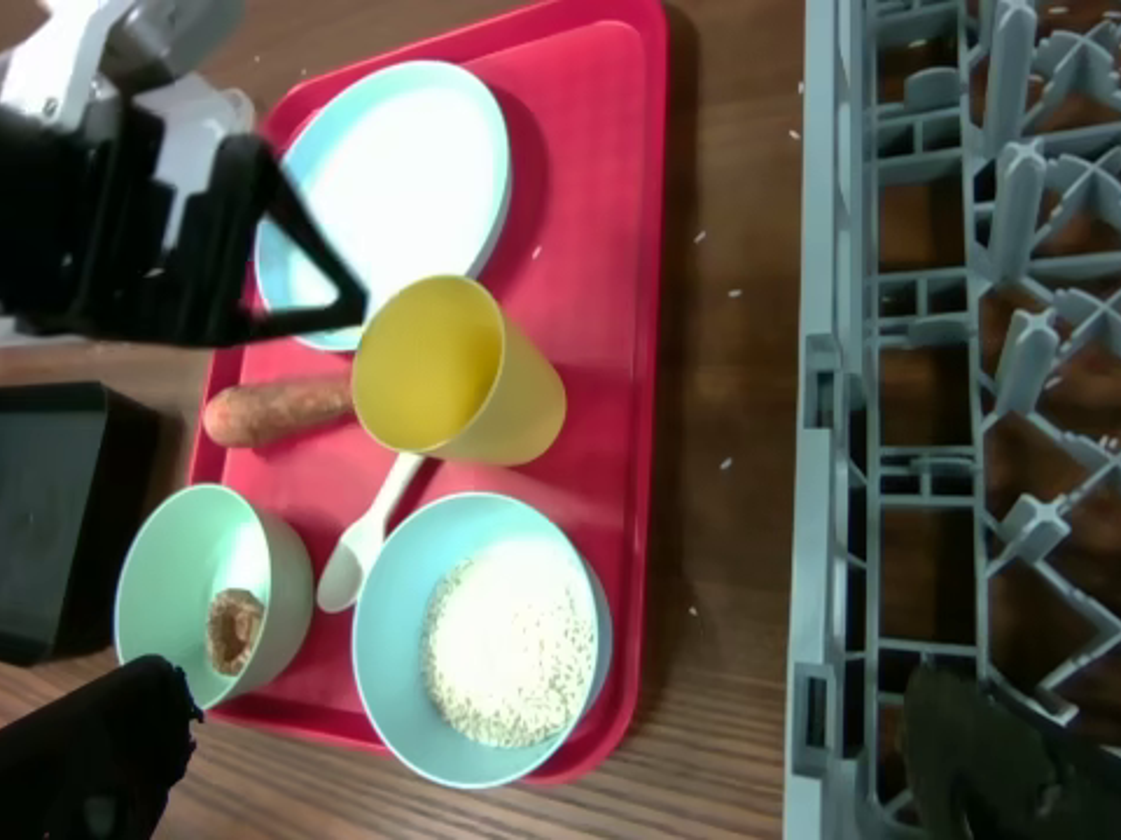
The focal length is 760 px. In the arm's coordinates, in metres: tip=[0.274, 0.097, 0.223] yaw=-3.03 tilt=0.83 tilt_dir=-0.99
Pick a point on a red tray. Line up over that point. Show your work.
Red tray: at (566, 57)
Spot straight below the gripper: (801, 662)
Offset right in the picture ≈ -0.100 m
Offset up in the picture ≈ 0.325 m
Picture right, in the arm's axes = (cos(yaw), sin(yaw)) = (cos(-3.03), sin(-3.03)) = (-0.994, -0.111)
Picture up, in the arm's axes = (-sin(yaw), cos(yaw)) = (0.111, -0.994)
Move = offset right * picture right + offset up * picture up = -0.100 * (-0.994, -0.111) + 0.325 * (0.111, -0.994) = (0.135, -0.312) m
Target = tip + move = (0.274, 0.097) + (0.135, -0.312) = (0.409, -0.215) m
Distance to move = sqrt(0.135^2 + (-0.312)^2) = 0.340 m
Lined up before moving (within 0.02 m)? 0.340 >= 0.02, so no
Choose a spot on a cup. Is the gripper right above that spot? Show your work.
Cup: at (458, 388)
Spot straight below the gripper: (801, 662)
Offset right in the picture ≈ -0.140 m
Offset up in the picture ≈ 0.121 m
Picture right, in the arm's axes = (cos(yaw), sin(yaw)) = (cos(-3.03), sin(-3.03)) = (-0.994, -0.111)
Picture up, in the arm's axes = (-sin(yaw), cos(yaw)) = (0.111, -0.994)
Move = offset right * picture right + offset up * picture up = -0.140 * (-0.994, -0.111) + 0.121 * (0.111, -0.994) = (0.153, -0.105) m
Target = tip + move = (0.274, 0.097) + (0.153, -0.105) = (0.427, -0.008) m
Distance to move = sqrt(0.153^2 + (-0.105)^2) = 0.186 m
Lined up (within 0.02 m)? 0.186 >= 0.02, so no
